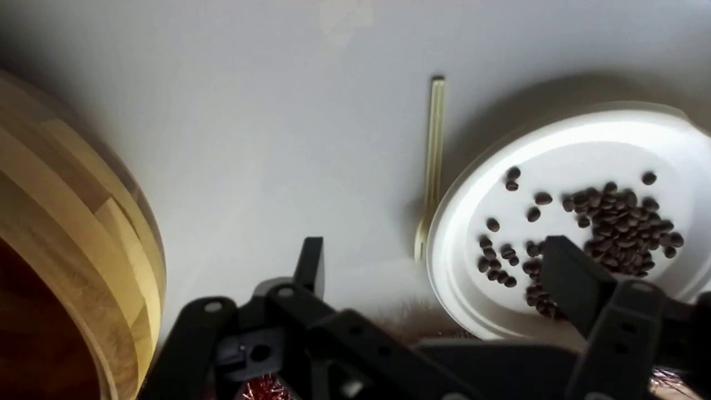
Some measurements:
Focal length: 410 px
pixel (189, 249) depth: 33.9 centimetres
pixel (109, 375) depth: 20.5 centimetres
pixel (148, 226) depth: 24.4 centimetres
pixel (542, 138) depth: 24.9 centimetres
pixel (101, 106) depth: 28.1 centimetres
